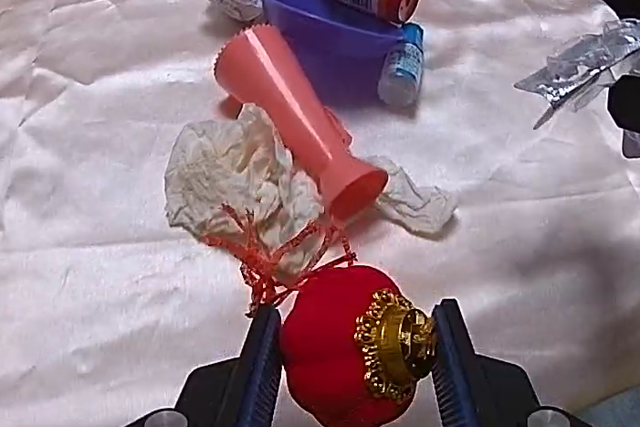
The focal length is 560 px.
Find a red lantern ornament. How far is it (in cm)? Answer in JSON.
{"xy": [345, 362], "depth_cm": 11.7}
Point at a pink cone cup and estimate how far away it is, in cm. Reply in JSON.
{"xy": [295, 113], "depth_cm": 22.3}
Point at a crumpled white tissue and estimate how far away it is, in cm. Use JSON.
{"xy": [231, 173], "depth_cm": 21.0}
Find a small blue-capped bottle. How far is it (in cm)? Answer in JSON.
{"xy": [404, 58], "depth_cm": 26.7}
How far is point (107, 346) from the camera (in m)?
0.17
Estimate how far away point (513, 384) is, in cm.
9.1
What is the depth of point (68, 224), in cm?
20.2
